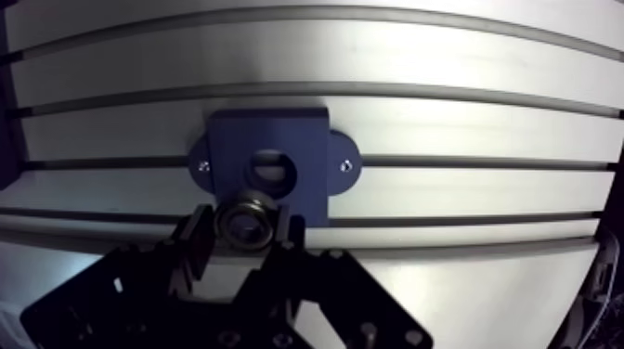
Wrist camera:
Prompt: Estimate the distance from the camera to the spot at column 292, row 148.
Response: ~21.5cm.

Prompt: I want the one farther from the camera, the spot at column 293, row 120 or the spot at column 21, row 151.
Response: The spot at column 21, row 151.

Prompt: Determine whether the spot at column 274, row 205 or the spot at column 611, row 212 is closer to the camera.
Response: The spot at column 274, row 205.

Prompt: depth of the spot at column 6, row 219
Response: ~28.0cm.

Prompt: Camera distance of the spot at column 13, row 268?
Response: ~29.4cm.

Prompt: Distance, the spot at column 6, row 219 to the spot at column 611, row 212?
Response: ~62.7cm.

